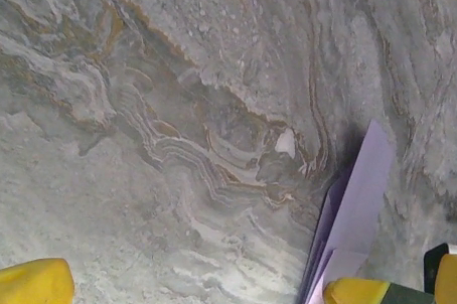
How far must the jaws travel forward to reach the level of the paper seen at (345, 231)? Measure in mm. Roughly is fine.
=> 179 mm
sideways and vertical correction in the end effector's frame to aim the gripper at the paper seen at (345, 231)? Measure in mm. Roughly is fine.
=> right 75 mm, down 134 mm
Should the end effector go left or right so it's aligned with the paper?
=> right
